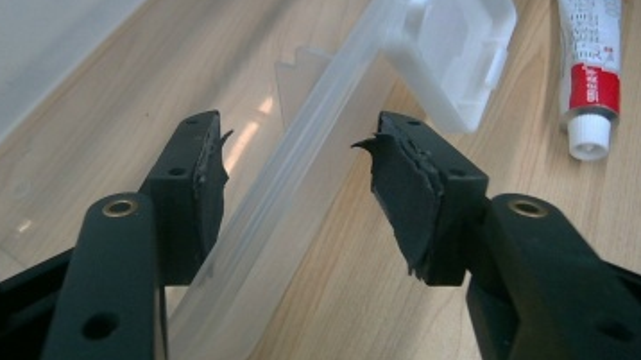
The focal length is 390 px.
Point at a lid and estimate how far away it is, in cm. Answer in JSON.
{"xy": [588, 126], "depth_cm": 16.9}
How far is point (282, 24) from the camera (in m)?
0.251
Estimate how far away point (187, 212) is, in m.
0.082
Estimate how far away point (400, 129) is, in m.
0.096
